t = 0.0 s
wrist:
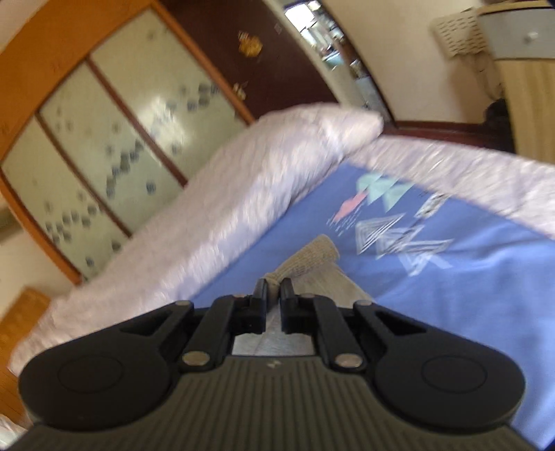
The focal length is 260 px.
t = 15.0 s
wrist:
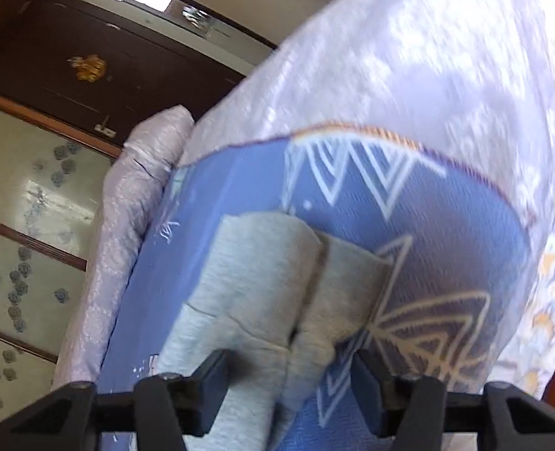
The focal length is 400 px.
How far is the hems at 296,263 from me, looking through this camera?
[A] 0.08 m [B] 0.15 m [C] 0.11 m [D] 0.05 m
B

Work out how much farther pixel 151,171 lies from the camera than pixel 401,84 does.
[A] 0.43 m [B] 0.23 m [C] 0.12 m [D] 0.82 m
D

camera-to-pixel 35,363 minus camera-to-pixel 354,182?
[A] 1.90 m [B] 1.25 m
A

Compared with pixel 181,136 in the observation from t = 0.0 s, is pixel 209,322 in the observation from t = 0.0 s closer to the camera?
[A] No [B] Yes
B

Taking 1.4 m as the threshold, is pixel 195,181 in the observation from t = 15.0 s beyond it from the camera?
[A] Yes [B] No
B

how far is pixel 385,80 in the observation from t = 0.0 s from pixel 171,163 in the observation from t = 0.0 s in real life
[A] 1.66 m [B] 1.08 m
A

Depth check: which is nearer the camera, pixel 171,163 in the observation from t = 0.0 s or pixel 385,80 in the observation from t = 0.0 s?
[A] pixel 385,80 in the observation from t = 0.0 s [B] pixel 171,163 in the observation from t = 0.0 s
A

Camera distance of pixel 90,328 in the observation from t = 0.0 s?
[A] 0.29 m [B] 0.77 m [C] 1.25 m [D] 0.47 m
B

